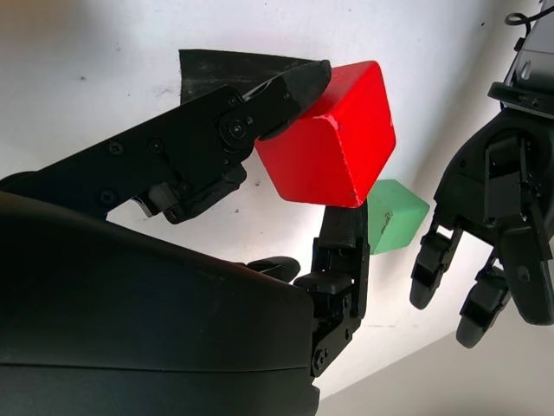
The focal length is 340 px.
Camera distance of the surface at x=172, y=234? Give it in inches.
approximately 9.2 in
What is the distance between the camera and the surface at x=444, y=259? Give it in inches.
approximately 11.6 in
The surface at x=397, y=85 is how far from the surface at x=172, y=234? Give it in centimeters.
approximately 19.8 cm
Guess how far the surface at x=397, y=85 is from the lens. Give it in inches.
approximately 10.1 in
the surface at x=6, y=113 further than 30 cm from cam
no
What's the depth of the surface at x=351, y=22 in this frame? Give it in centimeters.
approximately 20.6 cm
